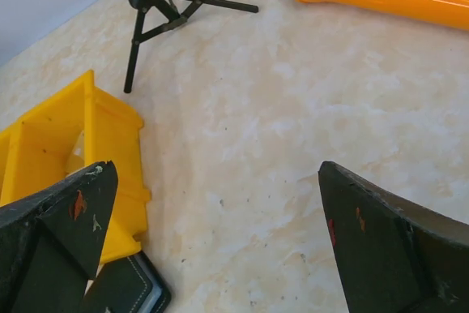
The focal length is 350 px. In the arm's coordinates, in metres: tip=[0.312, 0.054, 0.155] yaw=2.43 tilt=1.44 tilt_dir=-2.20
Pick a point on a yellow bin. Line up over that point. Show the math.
Yellow bin: pixel (76, 130)
Where the gripper would land: (321, 235)
Error right in the picture ≈ -0.260 m
Error up in the picture ≈ 0.143 m
Picture right, in the arm's axes = (cos(yaw), sin(yaw)) = (cos(2.43), sin(2.43)) = (-0.757, 0.653)
Picture up, in the arm's axes = (-sin(yaw), cos(yaw)) = (-0.653, -0.757)
Move = error right × picture right + error up × picture up = -0.260 × (-0.757, 0.653) + 0.143 × (-0.653, -0.757) = (0.103, -0.278) m
Target = tip + move = (0.312, 0.054) + (0.103, -0.278) = (0.415, -0.224) m
Distance to move = √(0.103² + (-0.278)²) = 0.296 m
Already lined up (within 0.02 m)? 0.296 ≥ 0.02, so no
